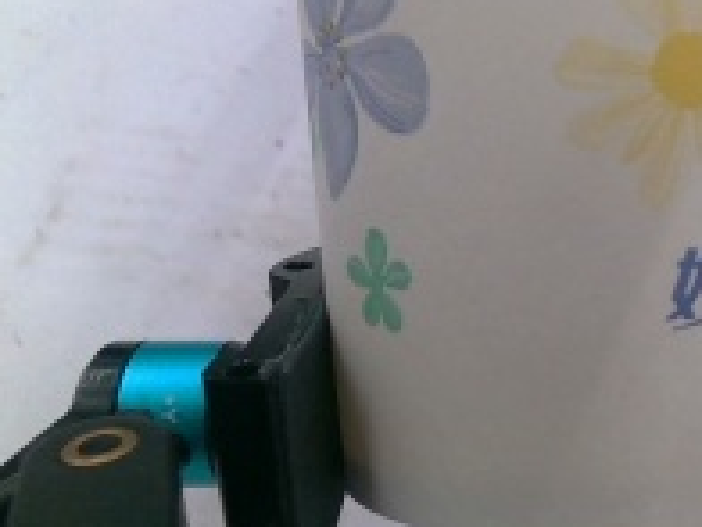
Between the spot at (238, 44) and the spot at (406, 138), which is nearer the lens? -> the spot at (406, 138)
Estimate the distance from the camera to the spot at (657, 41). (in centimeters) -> ~6.6 centimetres
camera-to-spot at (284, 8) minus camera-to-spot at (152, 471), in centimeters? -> ~28.8 centimetres
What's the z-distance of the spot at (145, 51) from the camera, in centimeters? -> ~33.9 centimetres
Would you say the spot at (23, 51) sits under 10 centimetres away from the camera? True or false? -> false
